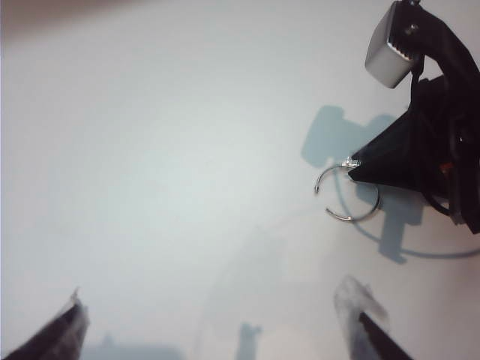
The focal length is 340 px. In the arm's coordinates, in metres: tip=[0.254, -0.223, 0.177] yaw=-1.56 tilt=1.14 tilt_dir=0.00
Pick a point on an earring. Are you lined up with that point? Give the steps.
Earring: pixel (345, 219)
Where the gripper would land if lowered vertically: below the image
Offset right in the image: about 0.093 m
Offset up in the image: about 0.117 m
Image right, in the arm's axes = (cos(yaw), sin(yaw)) = (cos(-1.56), sin(-1.56)) = (0.011, -1.000)
Image up, in the arm's axes = (-sin(yaw), cos(yaw)) = (1.000, 0.011)
Move = offset right * image right + offset up * image up = 0.093 * (0.011, -1.000) + 0.117 * (1.000, 0.011) = (0.118, -0.092) m
Goal = tip + move = (0.254, -0.223) + (0.118, -0.092) = (0.372, -0.315) m
Length of the move = sqrt(0.118^2 + (-0.092)^2) = 0.150 m
Lined up (within 0.02 m)? 0.150 >= 0.02, so no
